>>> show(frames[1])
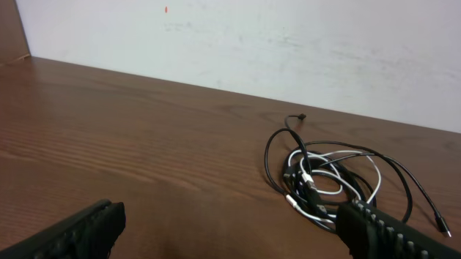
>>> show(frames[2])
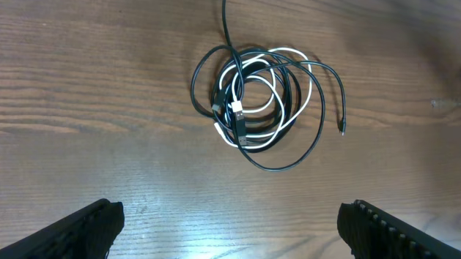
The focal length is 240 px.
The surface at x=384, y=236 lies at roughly 7.0 cm from the camera.
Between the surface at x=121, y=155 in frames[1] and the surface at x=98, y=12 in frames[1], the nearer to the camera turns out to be the surface at x=121, y=155 in frames[1].
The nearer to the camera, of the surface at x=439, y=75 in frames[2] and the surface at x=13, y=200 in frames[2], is the surface at x=13, y=200 in frames[2].
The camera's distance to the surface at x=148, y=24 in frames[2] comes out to 32.7 cm.
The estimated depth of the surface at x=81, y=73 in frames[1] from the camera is 57.2 cm.
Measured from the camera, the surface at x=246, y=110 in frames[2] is 35.8 cm away.
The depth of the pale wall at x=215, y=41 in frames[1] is 56.1 cm.
